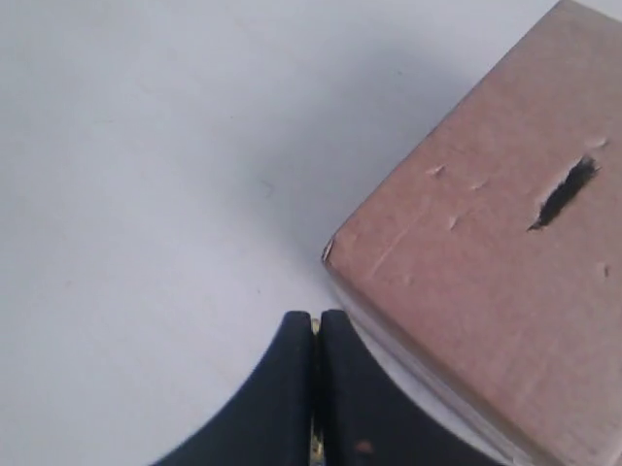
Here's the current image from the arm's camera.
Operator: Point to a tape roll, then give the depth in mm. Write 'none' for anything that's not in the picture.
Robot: none
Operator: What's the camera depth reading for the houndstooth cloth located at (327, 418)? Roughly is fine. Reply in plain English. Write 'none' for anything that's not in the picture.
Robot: none
